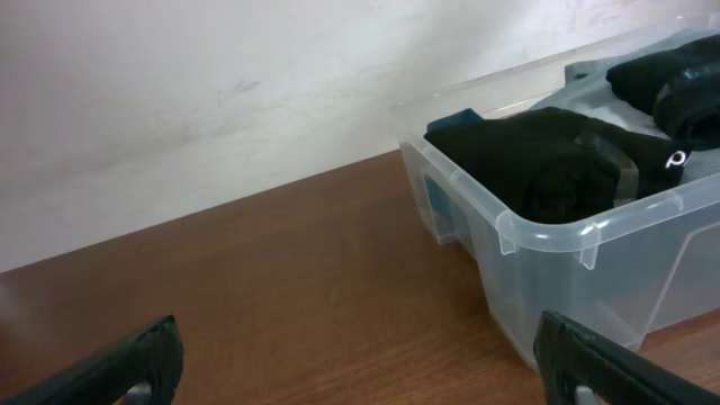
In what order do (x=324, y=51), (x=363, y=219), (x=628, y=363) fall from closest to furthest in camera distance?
(x=628, y=363) < (x=363, y=219) < (x=324, y=51)

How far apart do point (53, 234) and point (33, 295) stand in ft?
0.416

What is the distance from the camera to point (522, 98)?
1.369ft

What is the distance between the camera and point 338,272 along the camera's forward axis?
39.4cm

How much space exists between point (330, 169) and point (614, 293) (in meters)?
0.488

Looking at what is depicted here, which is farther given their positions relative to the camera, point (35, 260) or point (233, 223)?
point (35, 260)

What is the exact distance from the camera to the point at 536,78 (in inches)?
16.10

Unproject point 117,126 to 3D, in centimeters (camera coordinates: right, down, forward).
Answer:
(-37.0, -11.7, 54.9)

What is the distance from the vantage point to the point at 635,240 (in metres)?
0.184

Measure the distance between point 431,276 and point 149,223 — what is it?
511mm

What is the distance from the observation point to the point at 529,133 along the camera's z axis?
27.0 centimetres

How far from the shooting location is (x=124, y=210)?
23.87 inches

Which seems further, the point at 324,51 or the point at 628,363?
the point at 324,51

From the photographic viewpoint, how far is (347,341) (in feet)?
1.029

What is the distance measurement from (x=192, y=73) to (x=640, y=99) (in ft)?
1.808

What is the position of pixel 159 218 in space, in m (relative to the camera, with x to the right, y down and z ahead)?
(-0.347, 0.026, 0.623)

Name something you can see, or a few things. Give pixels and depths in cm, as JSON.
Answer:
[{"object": "pale wall", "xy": [226, 90], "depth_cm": 55.3}]

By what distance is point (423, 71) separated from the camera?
1.948ft
